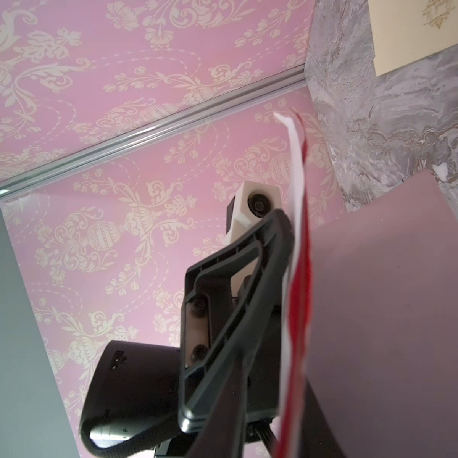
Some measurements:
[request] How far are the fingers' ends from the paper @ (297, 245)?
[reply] 4.6 cm
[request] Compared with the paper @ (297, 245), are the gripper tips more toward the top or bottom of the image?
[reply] bottom
